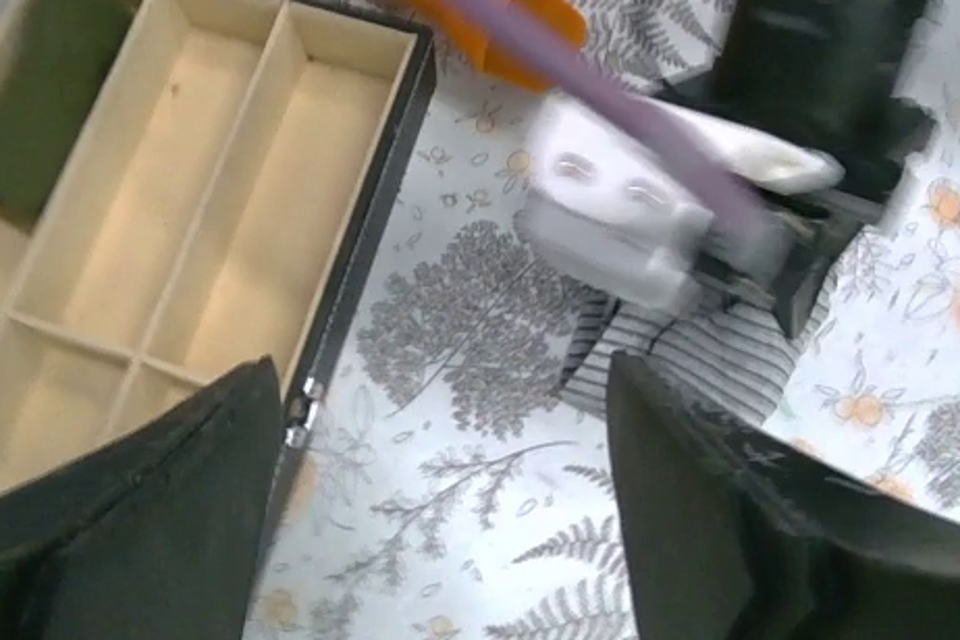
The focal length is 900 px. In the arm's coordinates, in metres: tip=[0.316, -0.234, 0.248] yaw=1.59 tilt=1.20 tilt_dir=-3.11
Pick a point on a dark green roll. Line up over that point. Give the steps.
Dark green roll: pixel (15, 144)
Going straight down, the gripper lands at: (471, 488)
Offset right in the image: about -0.185 m
Offset up in the image: about 0.134 m
Image right, in the arm's axes = (cos(yaw), sin(yaw)) = (cos(1.59), sin(1.59)) = (-0.019, 1.000)
Image up, in the arm's axes = (-sin(yaw), cos(yaw)) = (-1.000, -0.019)
Move = offset right * image right + offset up * image up = -0.185 * (-0.019, 1.000) + 0.134 * (-1.000, -0.019) = (-0.130, -0.188) m
Goal = tip + move = (0.316, -0.234) + (-0.130, -0.188) = (0.186, -0.422) m
Distance to move = sqrt((-0.130)^2 + (-0.188)^2) = 0.229 m
Lined up to begin with (within 0.02 m)? 0.229 >= 0.02, so no
